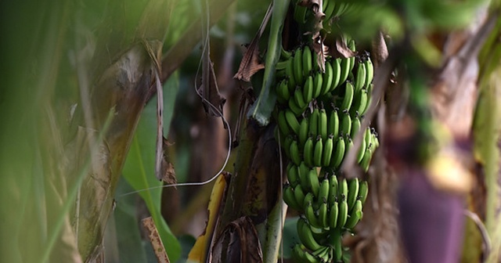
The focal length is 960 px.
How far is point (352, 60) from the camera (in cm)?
397.8
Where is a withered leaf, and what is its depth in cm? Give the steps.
Position in the image: (253, 54)
Endpoints: (243, 81), (270, 5)
Apparent size = sqrt((270 - 243)**2 + (81 - 5)**2) = 81 px
Real size ~ 33.0 cm
Distance from the camera = focal length * real size / apparent size = 960 * 33.0 / 81 = 391.1 cm
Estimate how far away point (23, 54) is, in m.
3.069
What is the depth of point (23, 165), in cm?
314.8
